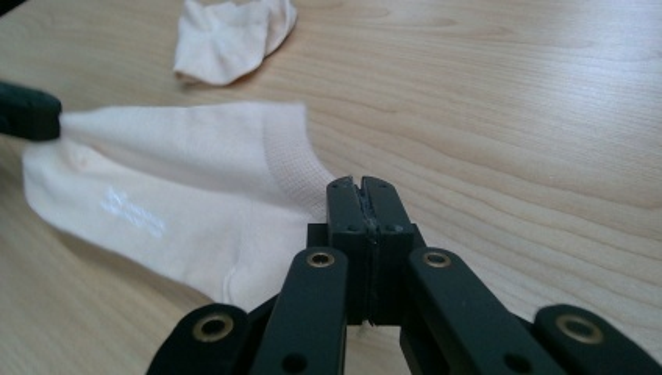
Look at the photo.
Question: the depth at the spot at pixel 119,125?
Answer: 17.3 centimeters

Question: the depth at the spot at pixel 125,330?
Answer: 15.5 centimeters

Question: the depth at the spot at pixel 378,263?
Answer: 7.8 centimeters

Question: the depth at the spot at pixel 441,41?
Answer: 22.9 centimeters

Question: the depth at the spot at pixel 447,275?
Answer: 6.7 centimeters

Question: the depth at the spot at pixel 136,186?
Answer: 17.2 centimeters

